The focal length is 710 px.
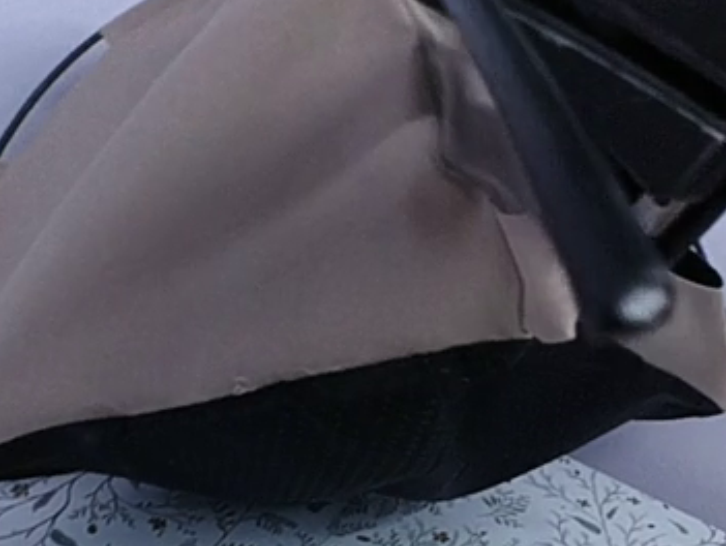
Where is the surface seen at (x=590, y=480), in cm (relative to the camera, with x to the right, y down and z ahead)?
(22.4, 20.1, 64.6)

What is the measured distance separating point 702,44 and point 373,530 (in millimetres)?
464

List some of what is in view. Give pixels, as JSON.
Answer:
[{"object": "tent", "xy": [234, 224]}]

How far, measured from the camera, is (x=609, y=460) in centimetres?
70.0

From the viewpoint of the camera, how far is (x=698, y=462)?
25.50 inches

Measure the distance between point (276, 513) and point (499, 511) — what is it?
19.3 cm

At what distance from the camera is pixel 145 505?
47.6 centimetres

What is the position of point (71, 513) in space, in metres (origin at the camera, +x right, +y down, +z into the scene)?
(-0.205, 0.165, 0.444)

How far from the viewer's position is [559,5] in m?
0.109

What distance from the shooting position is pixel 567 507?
0.587 meters

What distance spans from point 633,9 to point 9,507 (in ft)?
1.580

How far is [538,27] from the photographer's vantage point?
110 millimetres

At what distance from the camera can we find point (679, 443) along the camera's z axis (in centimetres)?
65.7

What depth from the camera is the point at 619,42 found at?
4.57 inches

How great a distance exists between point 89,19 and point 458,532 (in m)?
0.512
